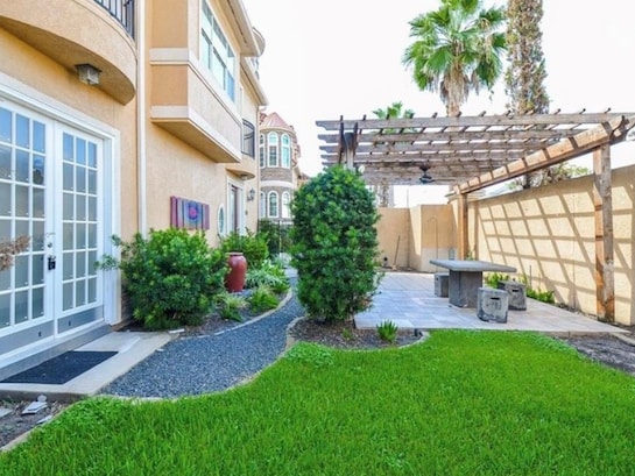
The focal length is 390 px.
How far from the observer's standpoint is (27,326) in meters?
4.62

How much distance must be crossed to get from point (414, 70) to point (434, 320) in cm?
949

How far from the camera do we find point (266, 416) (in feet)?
10.5

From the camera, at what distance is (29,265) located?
183 inches

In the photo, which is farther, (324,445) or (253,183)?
(253,183)

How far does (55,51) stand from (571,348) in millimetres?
7681

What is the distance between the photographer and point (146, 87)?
7.01 metres

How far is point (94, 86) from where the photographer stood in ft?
18.6

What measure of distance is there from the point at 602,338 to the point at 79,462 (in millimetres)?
7001

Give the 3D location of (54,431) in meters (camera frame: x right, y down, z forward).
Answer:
(-2.02, 1.48, 2.96)

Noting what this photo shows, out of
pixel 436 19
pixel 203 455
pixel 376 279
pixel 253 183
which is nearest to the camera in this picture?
pixel 203 455

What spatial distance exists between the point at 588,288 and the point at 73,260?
9223 millimetres

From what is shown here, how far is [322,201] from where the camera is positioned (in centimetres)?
599

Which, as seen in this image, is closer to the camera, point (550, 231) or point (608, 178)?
point (608, 178)

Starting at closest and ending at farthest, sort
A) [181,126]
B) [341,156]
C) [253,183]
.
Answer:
[181,126], [341,156], [253,183]

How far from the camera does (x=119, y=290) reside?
20.9ft

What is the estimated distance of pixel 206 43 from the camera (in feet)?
27.5

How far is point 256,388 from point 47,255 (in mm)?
3304

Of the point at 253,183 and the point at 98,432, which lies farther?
the point at 253,183

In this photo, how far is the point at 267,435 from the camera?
2.87m

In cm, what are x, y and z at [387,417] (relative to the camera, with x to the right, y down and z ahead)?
(58, 148, 319)

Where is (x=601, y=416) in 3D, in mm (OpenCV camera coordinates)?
(2393, 1500, 3258)

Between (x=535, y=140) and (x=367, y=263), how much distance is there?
5858 mm
